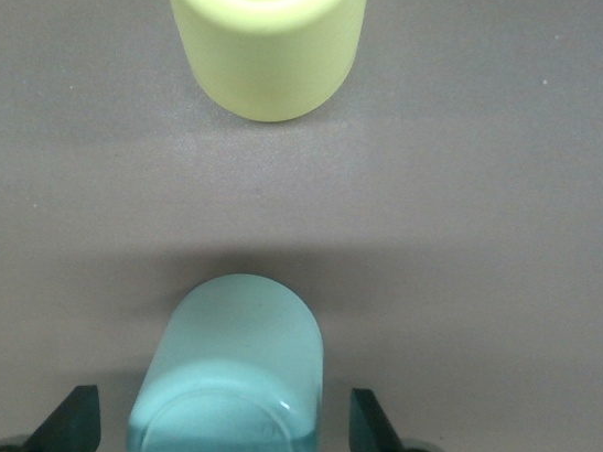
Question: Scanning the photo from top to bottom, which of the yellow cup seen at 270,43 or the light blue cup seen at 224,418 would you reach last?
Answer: the light blue cup

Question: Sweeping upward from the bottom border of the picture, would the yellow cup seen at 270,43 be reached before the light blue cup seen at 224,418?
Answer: no

